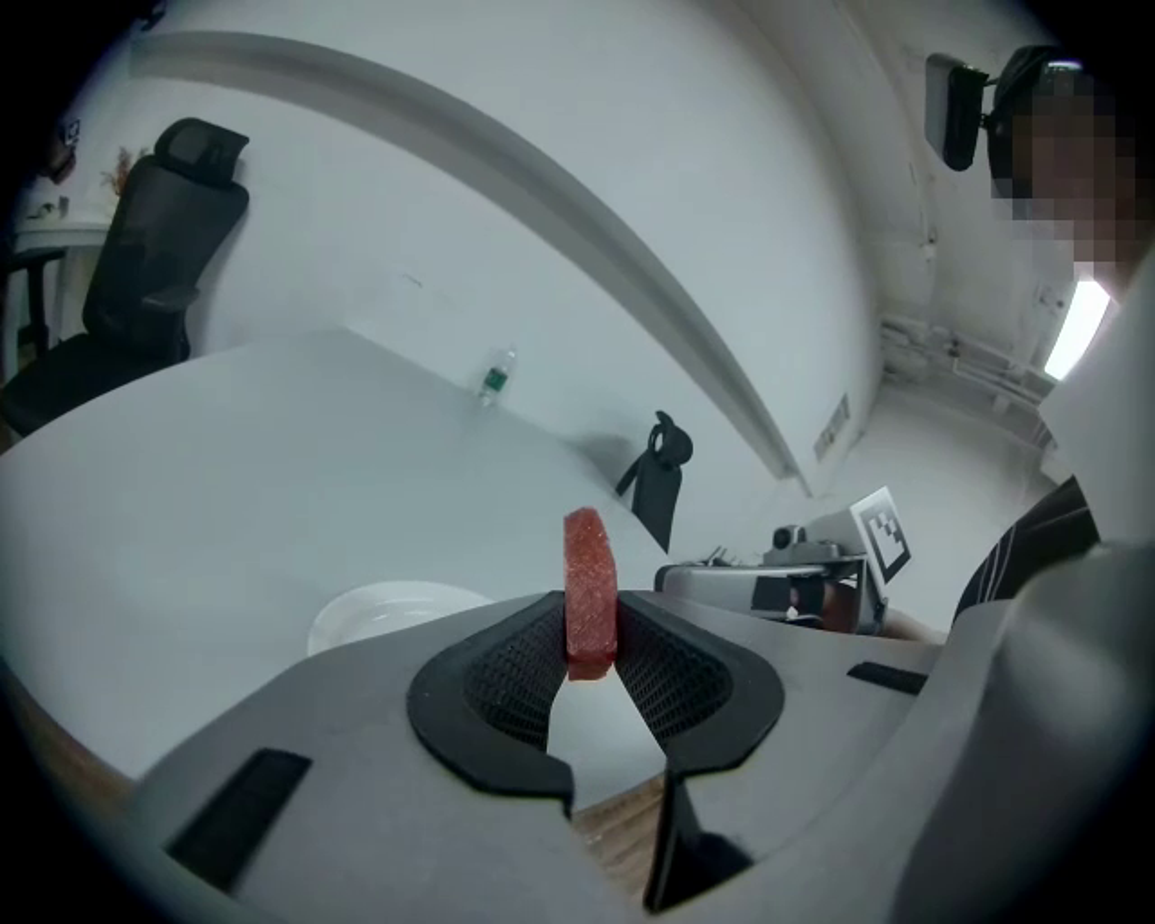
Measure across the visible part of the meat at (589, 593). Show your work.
Actual span ≈ 1.9 cm
Opposite edges: (565, 593), (616, 593)
Span in pixels = 616 - 565 = 51 px
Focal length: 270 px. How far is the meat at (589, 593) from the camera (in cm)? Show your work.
Depth = focal length * actual span / span in pixels = 270 * 1.9 / 51 = 10.1 cm
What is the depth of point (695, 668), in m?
0.061
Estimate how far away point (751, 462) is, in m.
1.763
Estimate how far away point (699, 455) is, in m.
1.504
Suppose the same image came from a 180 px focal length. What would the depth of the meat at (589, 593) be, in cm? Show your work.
Depth = focal length * actual span / span in pixels = 180 * 1.9 / 51 = 6.7 cm
